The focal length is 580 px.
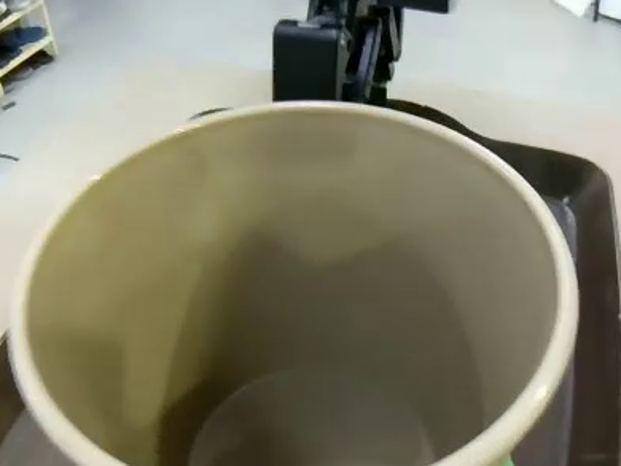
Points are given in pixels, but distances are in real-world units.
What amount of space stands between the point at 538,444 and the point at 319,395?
0.413 feet

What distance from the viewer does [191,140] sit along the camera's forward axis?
0.11 meters

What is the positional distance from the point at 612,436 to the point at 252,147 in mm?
188

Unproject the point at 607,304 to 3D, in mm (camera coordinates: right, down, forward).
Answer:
(148, 33, 260)

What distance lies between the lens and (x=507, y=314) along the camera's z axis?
102 millimetres

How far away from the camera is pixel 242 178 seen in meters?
0.12

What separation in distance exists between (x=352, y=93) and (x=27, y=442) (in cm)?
22.3

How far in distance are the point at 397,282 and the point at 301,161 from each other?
1.40 inches

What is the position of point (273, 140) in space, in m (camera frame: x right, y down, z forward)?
(-0.008, -0.019, 0.118)

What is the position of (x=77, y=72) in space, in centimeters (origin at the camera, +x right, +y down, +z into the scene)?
(-120.4, -85.7, 277.2)

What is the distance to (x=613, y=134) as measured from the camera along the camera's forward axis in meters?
0.42

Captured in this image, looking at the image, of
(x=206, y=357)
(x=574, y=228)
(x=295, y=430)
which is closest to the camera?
(x=206, y=357)

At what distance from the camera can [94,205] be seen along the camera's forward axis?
3.89 inches

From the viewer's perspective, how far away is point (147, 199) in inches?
4.31

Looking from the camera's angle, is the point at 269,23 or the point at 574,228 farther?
the point at 269,23

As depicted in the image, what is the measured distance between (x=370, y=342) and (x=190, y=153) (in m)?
0.07

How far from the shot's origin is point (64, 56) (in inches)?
117.47

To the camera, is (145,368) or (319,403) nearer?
(145,368)

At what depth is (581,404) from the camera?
23.1 cm

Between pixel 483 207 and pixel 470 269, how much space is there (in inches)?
0.57

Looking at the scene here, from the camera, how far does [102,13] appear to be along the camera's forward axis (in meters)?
3.53

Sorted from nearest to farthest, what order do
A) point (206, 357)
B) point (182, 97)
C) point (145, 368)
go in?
point (145, 368) < point (206, 357) < point (182, 97)

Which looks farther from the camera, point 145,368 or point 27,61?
point 27,61
